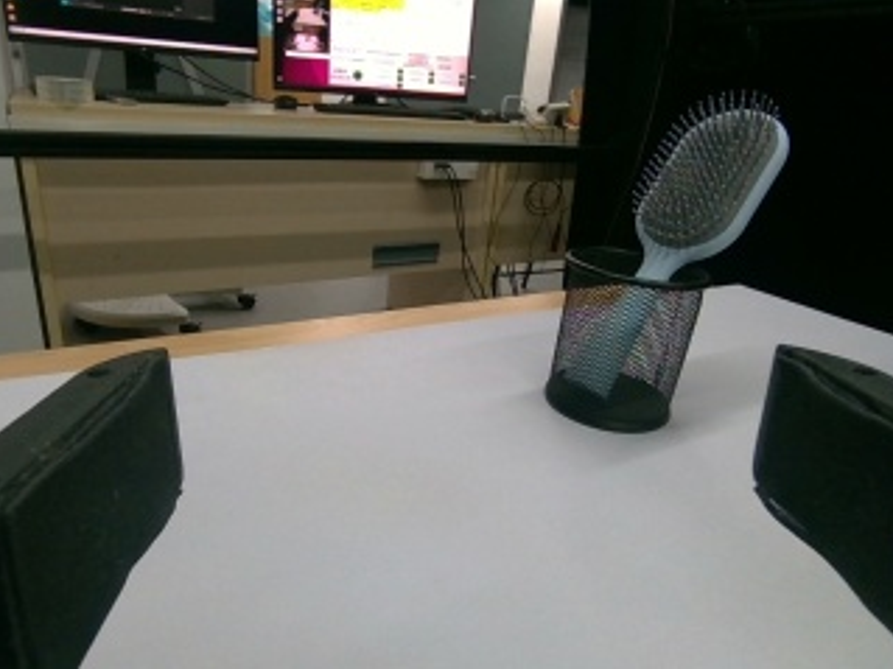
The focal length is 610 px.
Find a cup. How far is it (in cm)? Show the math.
Position in the image: (628, 314)
Edges: (561, 327), (684, 356)
Apparent span = sqrt((684 - 561)^2 + (356 - 327)^2) = 126 px
Actual span: about 7.6 cm
Distance = focal length * actual span / apparent span = 610 * 7.6 / 126 = 36.8 cm
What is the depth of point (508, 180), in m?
1.735
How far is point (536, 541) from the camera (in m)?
0.281
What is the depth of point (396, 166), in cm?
157.4
